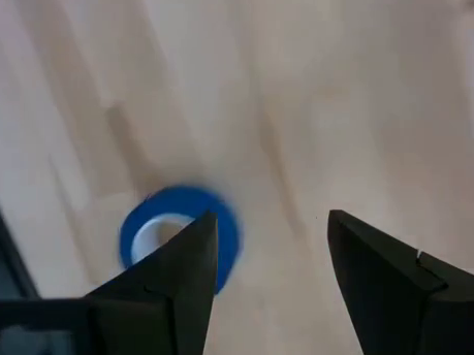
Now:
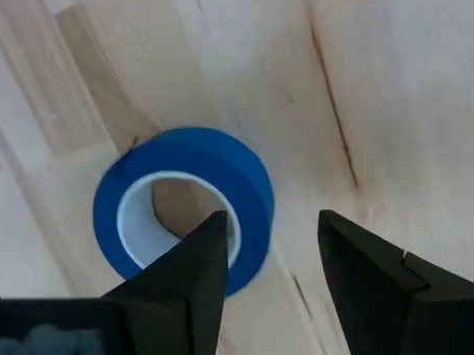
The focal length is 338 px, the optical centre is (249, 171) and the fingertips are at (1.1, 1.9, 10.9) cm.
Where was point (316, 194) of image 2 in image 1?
[270, 235]
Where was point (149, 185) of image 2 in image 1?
[157, 223]
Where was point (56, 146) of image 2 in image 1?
[96, 191]
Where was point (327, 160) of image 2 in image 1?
[278, 211]
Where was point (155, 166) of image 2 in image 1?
[163, 212]
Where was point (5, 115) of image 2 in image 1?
[64, 169]
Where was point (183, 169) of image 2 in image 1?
[180, 212]
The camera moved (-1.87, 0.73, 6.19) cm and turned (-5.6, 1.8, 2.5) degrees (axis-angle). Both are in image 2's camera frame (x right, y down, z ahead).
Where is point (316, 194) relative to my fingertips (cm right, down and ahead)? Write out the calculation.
Same point in image 1: (270, 235)
Lens distortion: small
Corrected for the turn = (270, 235) rotated by (5.6, -1.8, -2.5) degrees = (261, 201)
Parallax in x = 261 - 316 = -55 px
Pixels from centre = 261 - 249 = 12 px
Depth = (focal length * move right - pixels from centre * move ahead) / parallax = (338 * (-1.87) - 12 * 6.19) / (-55) = (-632.06 - 74.28) / (-55) = -706.34 / (-55) = 12.8 cm
Right of the camera = (x - centre x) * depth / focal length = (316 - 249) * 12.8 / 338 = 2.5 cm
Down from the camera = (y - centre y) * depth / focal length = (194 - 171) * 12.8 / 338 = 0.9 cm
From the fingertips = (right, down, depth) - fingertips = (2.5, 0.9, 12.8) - (1.1, 1.9, 10.9) = (1.4, -1.0, 1.9) cm
Between the fingers? no
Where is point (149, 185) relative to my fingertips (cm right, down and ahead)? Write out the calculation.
Same point in image 1: (157, 223)
Lens distortion: small
Corrected for the turn = (157, 223) rotated by (5.6, -1.8, -2.5) degrees = (148, 194)
Parallax in y = 194 - 185 = 9 px, too small to triangulate
Depth ≈ 12.8 cm
Right of the camera = (x - centre x) * depth / focal length = (149 - 249) * 12.8 / 338 = -3.8 cm
Down from the camera = (y - centre y) * depth / focal length = (185 - 171) * 12.8 / 338 = 0.5 cm
From the fingertips = (right, down, depth) - fingertips = (-3.8, 0.5, 12.8) - (1.1, 1.9, 10.9) = (-4.9, -1.4, 1.9) cm
Between the fingers? no
